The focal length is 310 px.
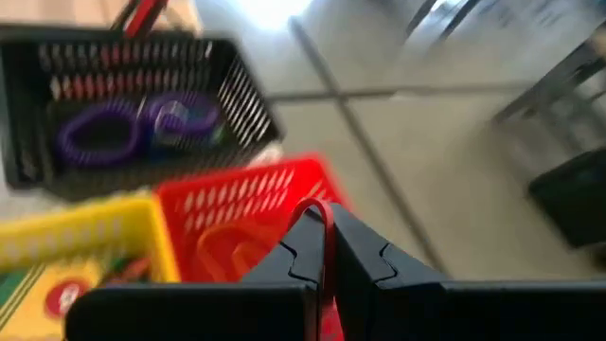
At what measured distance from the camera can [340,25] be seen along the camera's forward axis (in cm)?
252.0

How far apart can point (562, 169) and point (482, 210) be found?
71.6 cm

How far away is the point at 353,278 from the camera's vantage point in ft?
0.246

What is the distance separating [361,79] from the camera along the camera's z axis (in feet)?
7.217

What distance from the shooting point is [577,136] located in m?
2.498

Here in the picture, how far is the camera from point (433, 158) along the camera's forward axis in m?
2.037

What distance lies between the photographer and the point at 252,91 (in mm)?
242

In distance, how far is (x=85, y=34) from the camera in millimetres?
208

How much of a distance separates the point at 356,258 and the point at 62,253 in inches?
6.22

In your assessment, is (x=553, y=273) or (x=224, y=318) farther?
(x=553, y=273)

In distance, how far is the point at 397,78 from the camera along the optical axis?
7.880 ft

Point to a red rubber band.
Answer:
[320, 204]

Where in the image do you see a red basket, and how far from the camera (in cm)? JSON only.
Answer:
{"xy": [237, 213], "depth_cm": 22.1}

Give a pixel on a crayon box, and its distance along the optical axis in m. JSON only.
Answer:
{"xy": [38, 294], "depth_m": 0.140}

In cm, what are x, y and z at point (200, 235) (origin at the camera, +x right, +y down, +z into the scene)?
(-7.0, 4.6, 21.4)

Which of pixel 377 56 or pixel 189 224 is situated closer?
pixel 189 224

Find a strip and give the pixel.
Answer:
(329, 317)

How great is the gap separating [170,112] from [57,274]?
126mm

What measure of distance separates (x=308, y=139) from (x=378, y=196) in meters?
0.487

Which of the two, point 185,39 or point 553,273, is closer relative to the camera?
point 185,39

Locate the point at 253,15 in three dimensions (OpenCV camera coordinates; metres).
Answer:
(-0.335, -1.059, 2.125)
